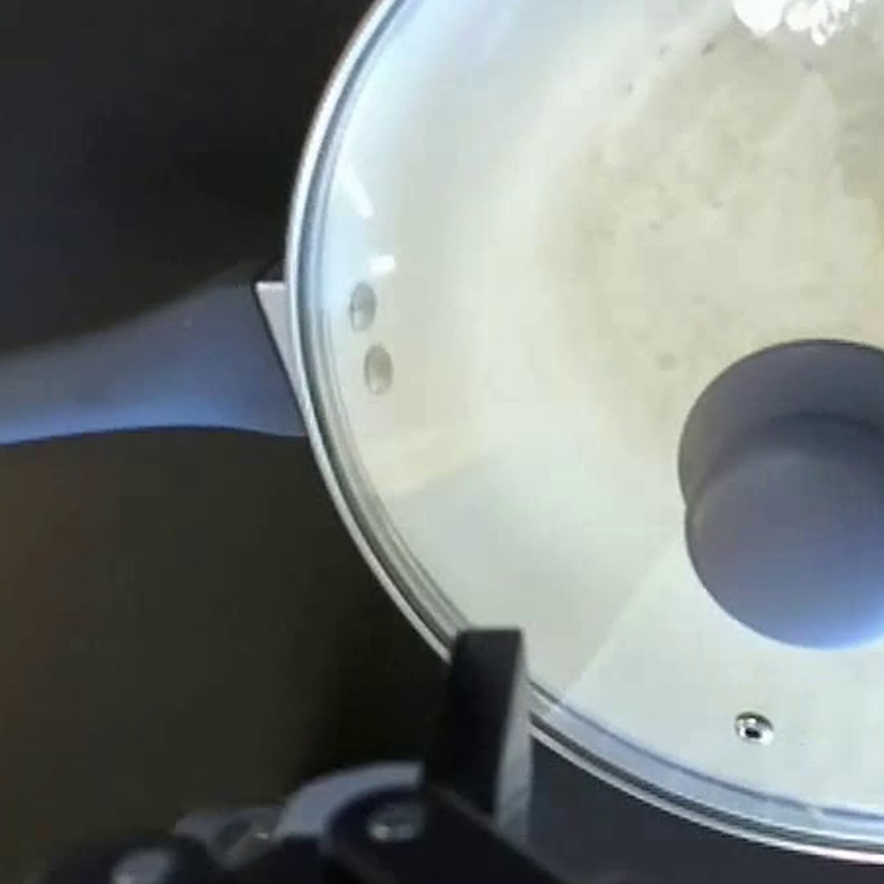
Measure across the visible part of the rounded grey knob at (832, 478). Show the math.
Physical size ≈ 6.2 cm
Edges: (832, 340), (832, 648)
Size in pixels = 648 − 340 = 308 px
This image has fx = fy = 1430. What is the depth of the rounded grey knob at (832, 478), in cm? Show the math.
Depth = focal length × physical size / size in pixels = 1430 × 6.2 / 308 = 28.8 cm
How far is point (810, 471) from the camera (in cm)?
27.6
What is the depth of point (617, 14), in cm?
35.3
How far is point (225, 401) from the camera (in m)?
0.375
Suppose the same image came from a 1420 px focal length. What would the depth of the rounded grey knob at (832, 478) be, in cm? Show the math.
Depth = focal length × physical size / size in pixels = 1420 × 6.2 / 308 = 28.6 cm
